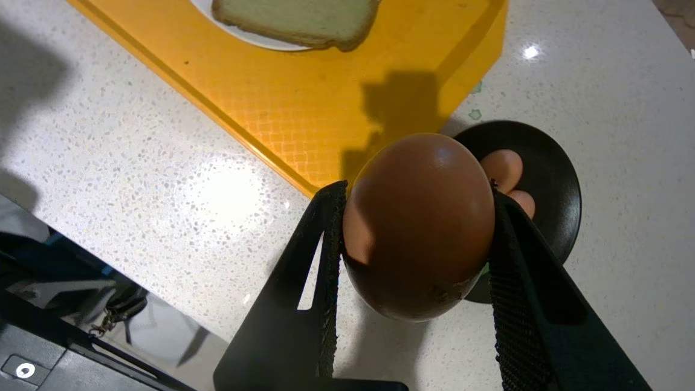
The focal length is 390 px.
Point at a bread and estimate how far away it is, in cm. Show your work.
Position in the image: (312, 23)
Endpoints: (235, 25), (370, 25)
Size in the image = 370 − 235 = 135 px
Actual size ≈ 11.8 cm
Depth = focal length × actual size / size in the image = 390 × 11.8 / 135 = 34.1 cm
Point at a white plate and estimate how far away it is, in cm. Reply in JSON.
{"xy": [253, 38], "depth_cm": 34.8}
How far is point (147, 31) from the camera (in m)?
0.341
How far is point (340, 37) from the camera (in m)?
0.344
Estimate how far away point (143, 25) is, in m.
0.340
